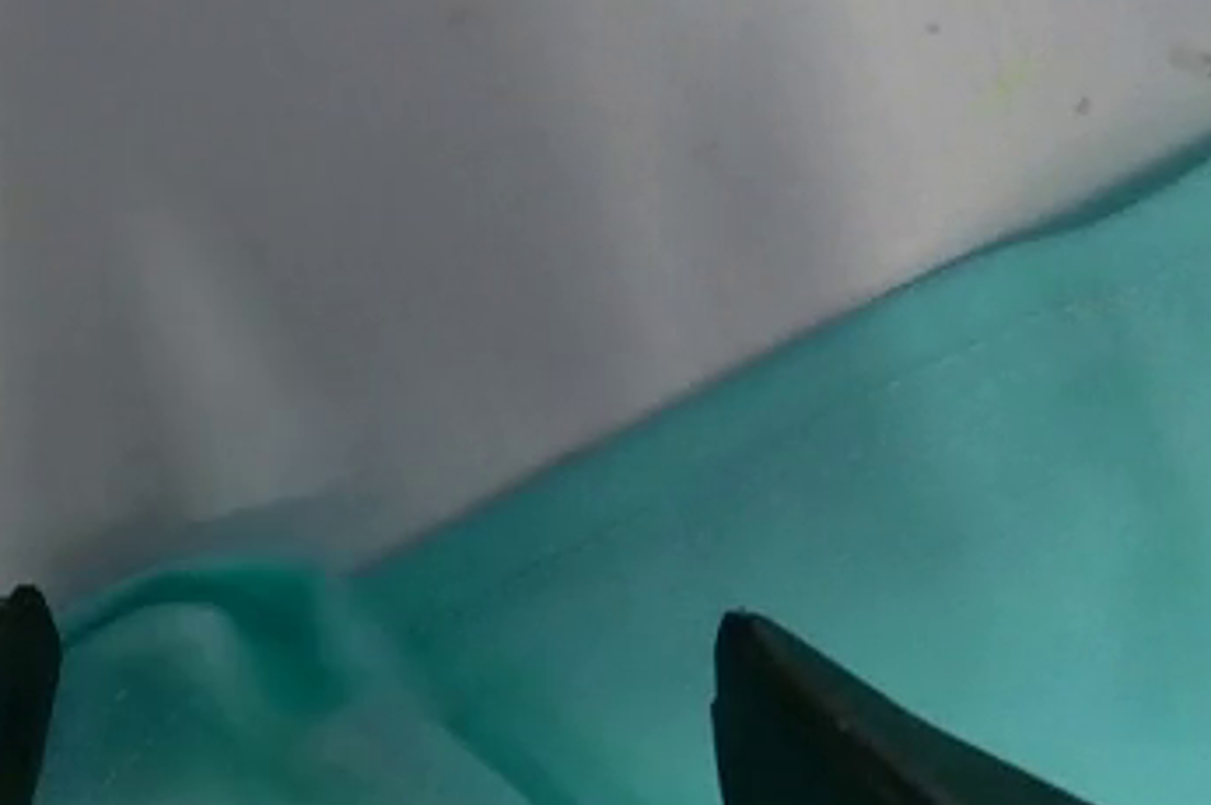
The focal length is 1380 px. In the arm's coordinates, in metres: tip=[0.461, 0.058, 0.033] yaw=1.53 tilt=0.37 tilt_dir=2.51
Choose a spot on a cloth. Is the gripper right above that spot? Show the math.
Cloth: at (1174, 498)
Going straight down, the gripper lands at: (350, 534)
Error right in the picture ≈ 0.111 m
Error up in the picture ≈ -0.006 m (as if seen from straight overhead; perspective puts the point's pixel above the landing spot)
Picture right, in the arm's axes = (cos(yaw), sin(yaw)) = (cos(1.53), sin(1.53)) = (0.041, 0.999)
Picture up, in the arm's axes = (-sin(yaw), cos(yaw)) = (-0.999, 0.041)
Move = error right × picture right + error up × picture up = 0.111 × (0.041, 0.999) + (-0.006) × (-0.999, 0.041) = (0.011, 0.111) m
Target = tip + move = (0.461, 0.058) + (0.011, 0.111) = (0.472, 0.169) m
Length of the move = √(0.011² + 0.111²) = 0.112 m
Lined up (within 0.02 m)? 0.112 ≥ 0.02, so no
